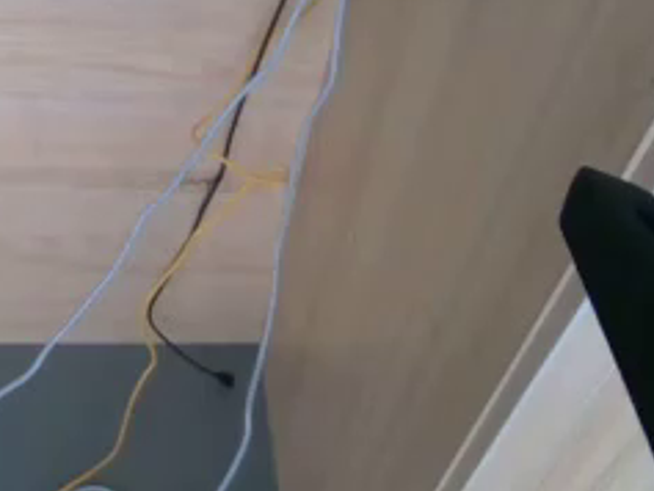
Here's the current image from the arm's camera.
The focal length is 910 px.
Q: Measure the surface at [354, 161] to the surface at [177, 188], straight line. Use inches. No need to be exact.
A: About 10 inches, straight-line.
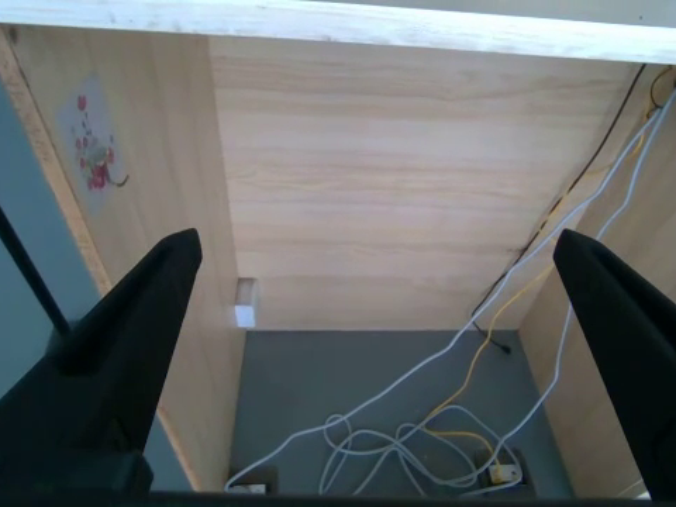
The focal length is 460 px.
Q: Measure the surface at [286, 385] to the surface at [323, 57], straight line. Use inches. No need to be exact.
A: About 28 inches, straight-line.
